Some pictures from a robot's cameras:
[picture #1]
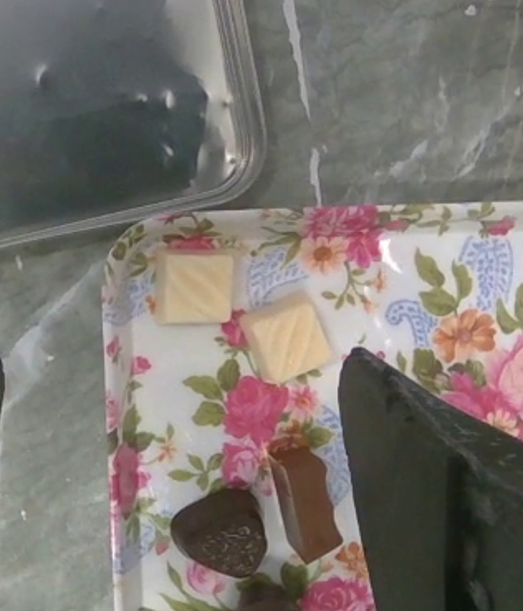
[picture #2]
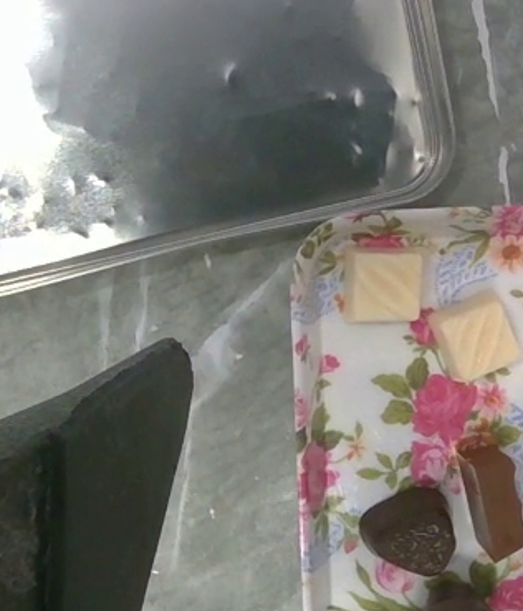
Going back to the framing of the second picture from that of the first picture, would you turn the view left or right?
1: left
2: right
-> 1
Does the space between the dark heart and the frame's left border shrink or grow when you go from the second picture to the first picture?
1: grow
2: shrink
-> 2
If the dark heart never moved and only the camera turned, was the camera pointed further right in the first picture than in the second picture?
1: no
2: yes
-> 2
